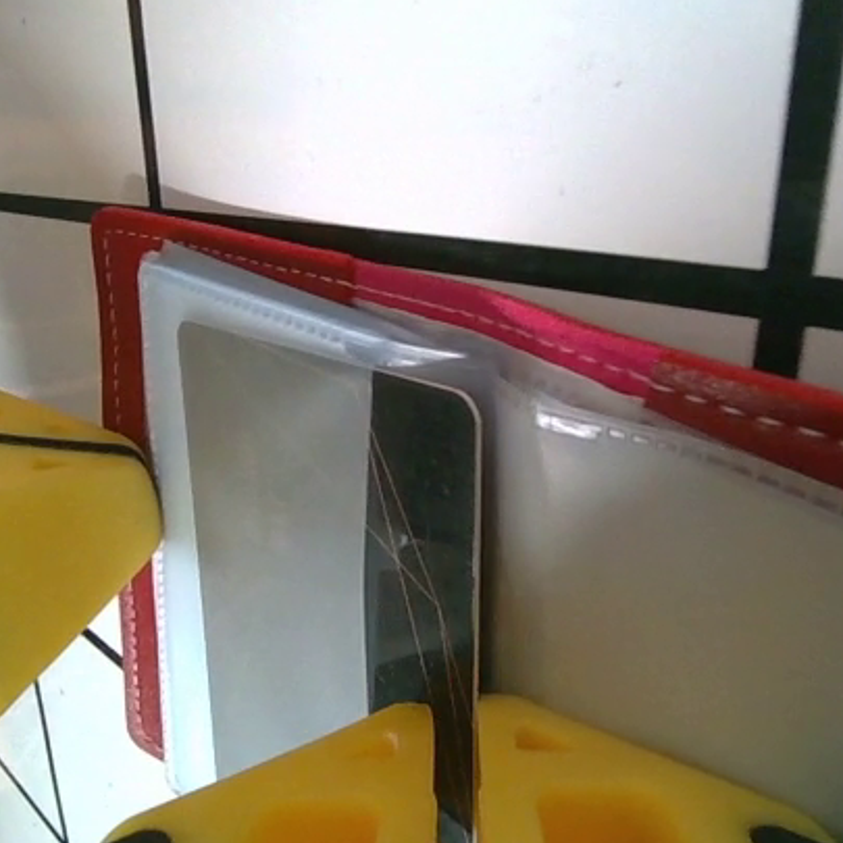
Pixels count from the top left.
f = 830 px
How far left/right must the TCP travel to sit in line with the dark credit card at x=425, y=538 in cm? 0.4 cm left
Compute the distance between the fingertips and the card holder at x=775, y=402. [cm] 5.3 cm
